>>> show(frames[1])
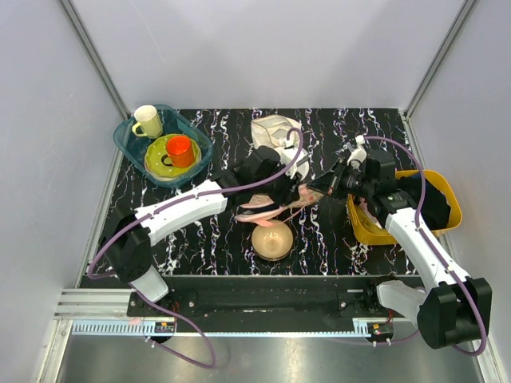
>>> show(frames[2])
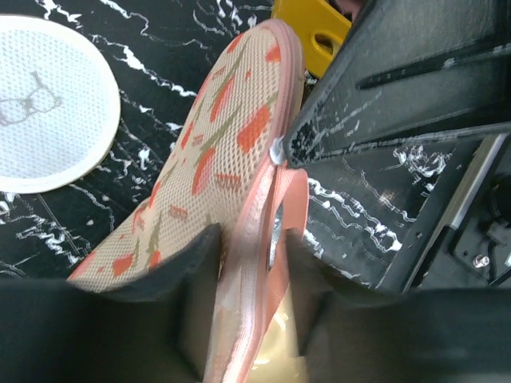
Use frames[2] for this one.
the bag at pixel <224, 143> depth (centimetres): 15.5
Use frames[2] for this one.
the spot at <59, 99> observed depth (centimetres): 29.7
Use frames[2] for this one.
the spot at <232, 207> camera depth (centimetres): 13.4
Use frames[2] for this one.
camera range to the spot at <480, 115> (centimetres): 9.9
